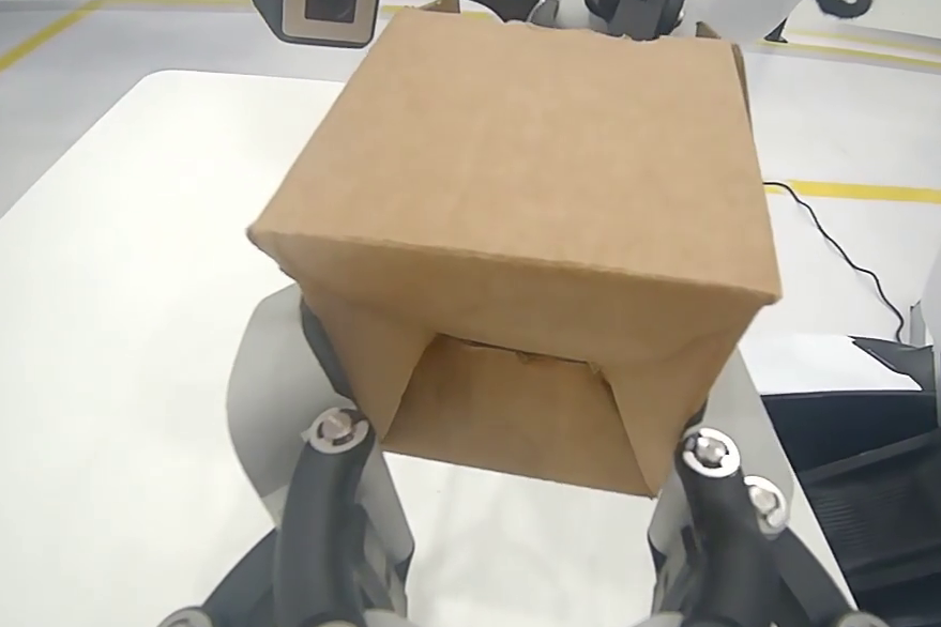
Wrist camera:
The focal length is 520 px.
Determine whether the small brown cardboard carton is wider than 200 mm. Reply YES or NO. NO
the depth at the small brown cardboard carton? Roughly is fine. about 79 mm
